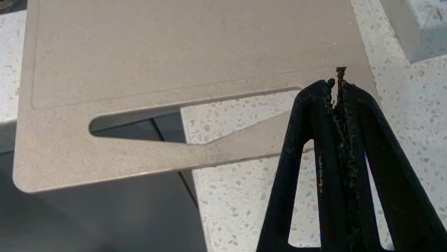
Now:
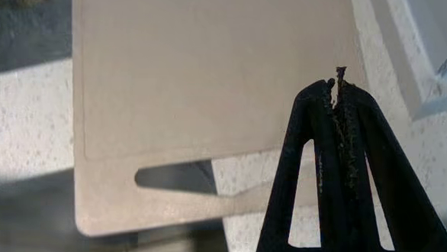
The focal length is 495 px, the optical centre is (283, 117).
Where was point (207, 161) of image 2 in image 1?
[174, 111]
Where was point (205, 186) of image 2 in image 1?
[170, 139]
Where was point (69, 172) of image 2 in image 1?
[12, 124]
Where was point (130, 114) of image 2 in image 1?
[88, 61]
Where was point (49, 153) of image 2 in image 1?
out of view
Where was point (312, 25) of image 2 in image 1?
out of view
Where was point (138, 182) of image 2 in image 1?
[92, 132]
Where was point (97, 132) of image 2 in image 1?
[48, 81]
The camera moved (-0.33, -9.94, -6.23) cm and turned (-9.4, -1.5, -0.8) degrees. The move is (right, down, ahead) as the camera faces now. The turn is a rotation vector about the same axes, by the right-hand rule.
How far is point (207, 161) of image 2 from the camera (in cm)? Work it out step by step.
Same point in image 1: (174, 111)
Lens distortion: small
With the camera's turn undone = (174, 111) rotated by (9.4, 1.5, 0.8) degrees = (187, 28)
Parallax in y = 28 − 161 = -133 px
Pixels from centre = 28 − 117 = -89 px
Depth = (focal length × move down − pixels from centre × move ahead) / parallax = (495 × (-9.94) − (-89) × (-6.23)) / (-133) = (-4920.3 − 554.47) / (-133) = -5474.77 / (-133) = 41.2 cm
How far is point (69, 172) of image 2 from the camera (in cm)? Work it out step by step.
Same point in image 1: (12, 124)
Lens distortion: small
With the camera's turn undone = (12, 124) rotated by (9.4, 1.5, 0.8) degrees = (26, 39)
Parallax in y = 39 − 172 = -133 px
Pixels from centre = 39 − 117 = -78 px
Depth = (focal length × move down − pixels from centre × move ahead) / parallax = (495 × (-9.94) − (-78) × (-6.23)) / (-133) = (-4920.3 − 485.94) / (-133) = -5406.24 / (-133) = 40.6 cm
